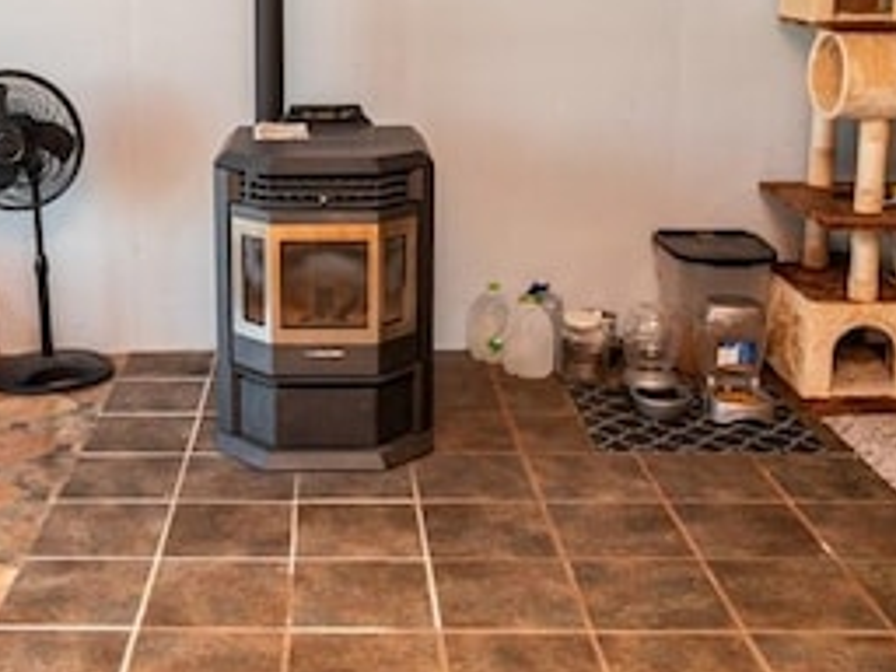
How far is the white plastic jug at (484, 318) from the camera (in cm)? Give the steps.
Edge pixels: (493, 282), (480, 361)
Real size ≈ 26.2 cm
Size in pixels = sqrt((493 - 480)^2 + (361 - 282)^2) = 80 px
Focal length ≈ 1240 px
Depth = focal length * real size / size in pixels = 1240 * 26.2 / 80 = 406.1 cm
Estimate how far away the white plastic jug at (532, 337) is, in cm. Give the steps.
Edge pixels: (529, 295), (528, 379)
Real size ≈ 26.2 cm
Size in pixels = sqrt((529 - 528)^2 + (379 - 295)^2) = 84 px
Depth = focal length * real size / size in pixels = 1240 * 26.2 / 84 = 386.8 cm
